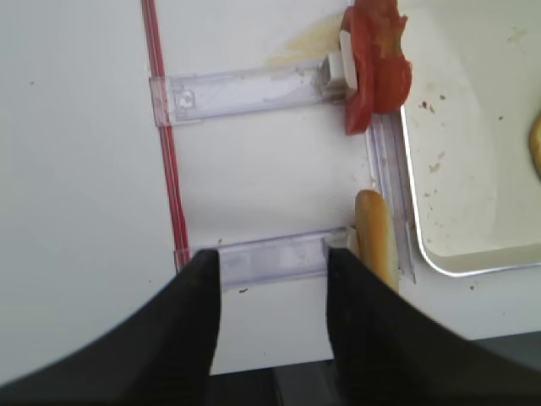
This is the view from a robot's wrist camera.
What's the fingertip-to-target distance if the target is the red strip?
22.7 cm
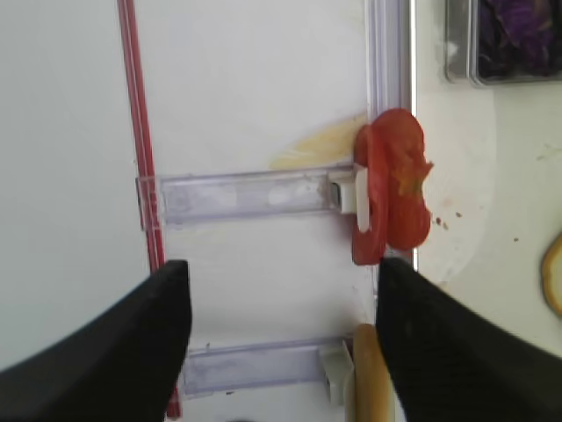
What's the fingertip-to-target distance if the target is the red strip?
23.7 cm
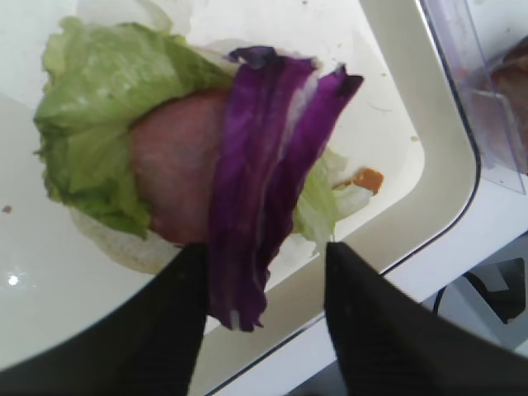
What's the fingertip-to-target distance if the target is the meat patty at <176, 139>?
5.3 cm
